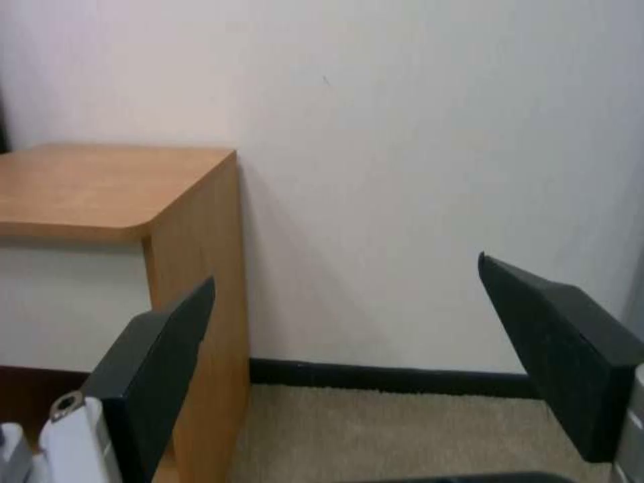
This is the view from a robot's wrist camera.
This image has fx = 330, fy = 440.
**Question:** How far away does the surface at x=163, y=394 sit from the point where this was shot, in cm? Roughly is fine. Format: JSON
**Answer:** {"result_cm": 9}

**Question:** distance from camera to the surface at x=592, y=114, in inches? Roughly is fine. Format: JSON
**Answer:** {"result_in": 23}

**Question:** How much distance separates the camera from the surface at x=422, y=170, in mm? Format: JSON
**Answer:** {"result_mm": 645}

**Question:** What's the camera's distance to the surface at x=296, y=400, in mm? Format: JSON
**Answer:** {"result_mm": 773}

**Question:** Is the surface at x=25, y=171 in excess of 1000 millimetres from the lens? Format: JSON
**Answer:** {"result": false}

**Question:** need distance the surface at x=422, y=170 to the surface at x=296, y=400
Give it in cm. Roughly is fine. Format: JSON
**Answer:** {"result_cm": 49}

